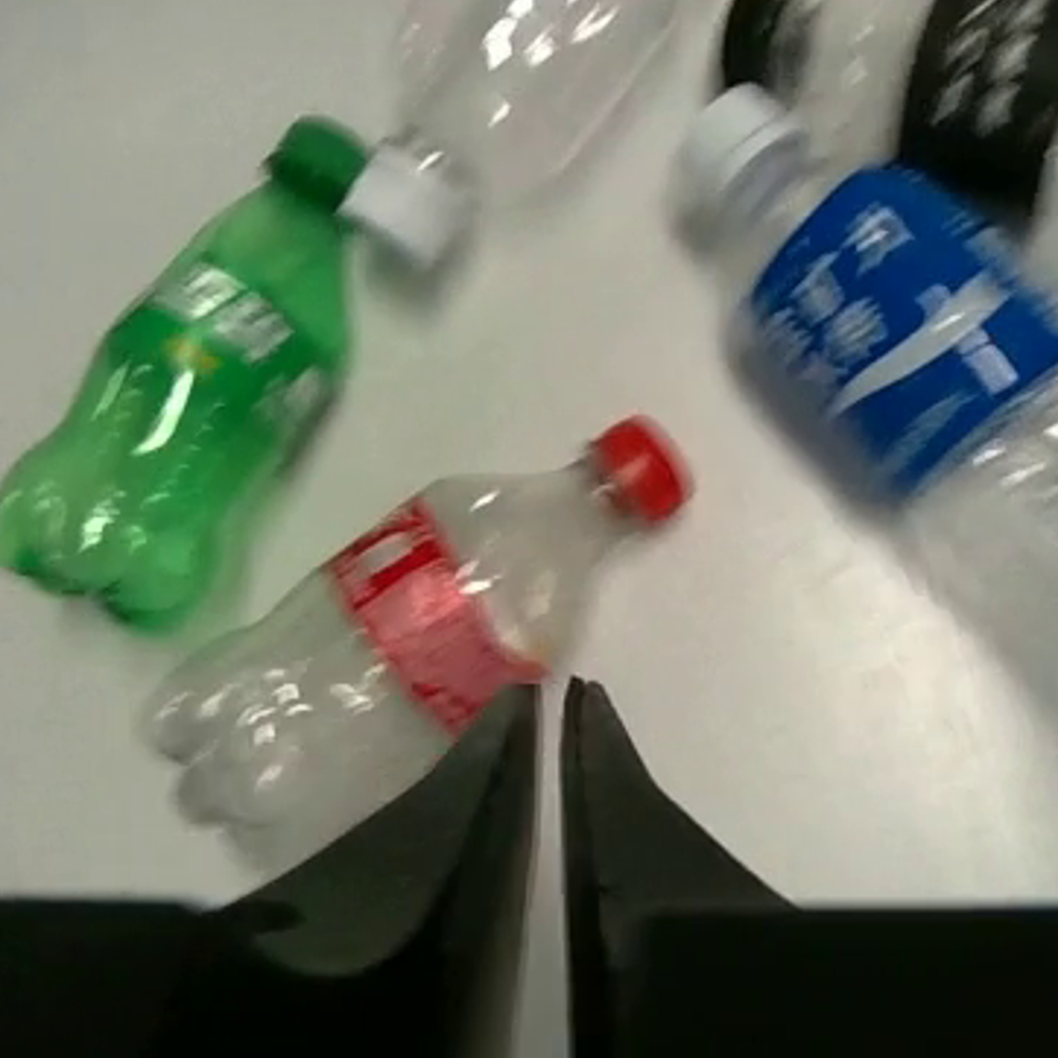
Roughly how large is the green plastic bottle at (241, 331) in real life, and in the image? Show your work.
Physical span ≈ 15.4 cm
Edges: (68, 592), (363, 150)
Span in the image = √((363 − 68)² + (592 − 150)²) = 531 px
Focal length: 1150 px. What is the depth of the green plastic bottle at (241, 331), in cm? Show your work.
Distance from the camera = focal length × physical span ÷ span in the image = 1150 × 15.4 ÷ 531 = 33.4 cm
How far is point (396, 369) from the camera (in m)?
0.354
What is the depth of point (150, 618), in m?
0.308
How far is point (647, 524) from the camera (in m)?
0.329
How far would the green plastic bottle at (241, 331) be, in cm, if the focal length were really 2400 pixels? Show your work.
Distance from the camera = focal length × physical span ÷ span in the image = 2400 × 15.4 ÷ 531 = 69.6 cm
